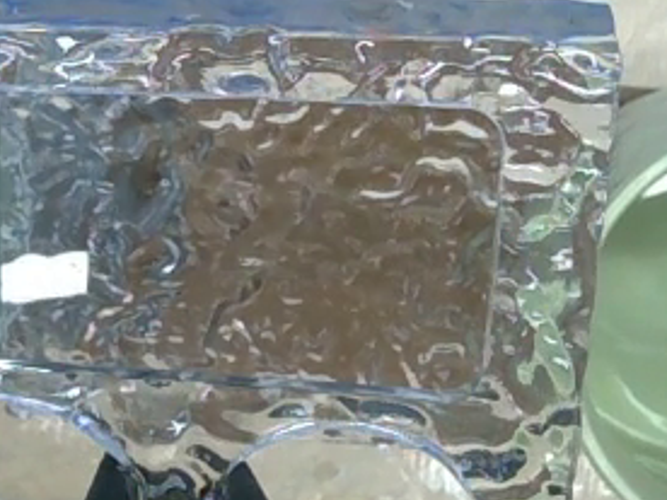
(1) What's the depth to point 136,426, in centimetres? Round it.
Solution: 13 centimetres
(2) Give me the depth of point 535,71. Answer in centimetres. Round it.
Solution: 12 centimetres
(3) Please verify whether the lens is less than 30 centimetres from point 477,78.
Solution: yes
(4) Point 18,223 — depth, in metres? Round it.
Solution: 0.13 metres
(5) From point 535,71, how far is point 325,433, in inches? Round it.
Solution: 2 inches
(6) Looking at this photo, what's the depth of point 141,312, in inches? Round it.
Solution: 5 inches
